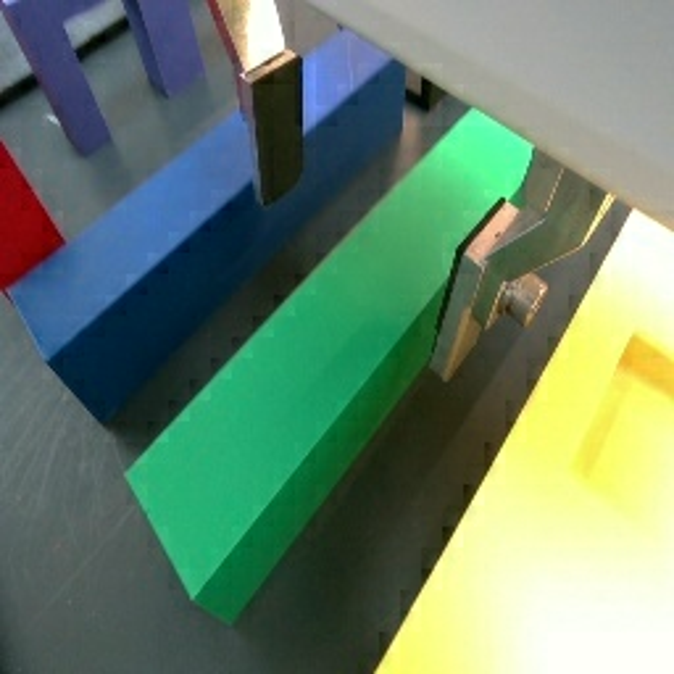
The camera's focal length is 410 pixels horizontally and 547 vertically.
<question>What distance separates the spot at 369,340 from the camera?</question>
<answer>0.136 m</answer>
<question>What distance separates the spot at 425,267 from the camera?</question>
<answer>0.148 m</answer>
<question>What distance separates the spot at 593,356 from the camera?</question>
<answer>0.108 m</answer>
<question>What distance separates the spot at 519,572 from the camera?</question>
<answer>0.086 m</answer>
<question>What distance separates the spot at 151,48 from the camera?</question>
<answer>0.255 m</answer>
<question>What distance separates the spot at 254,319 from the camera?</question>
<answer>0.189 m</answer>
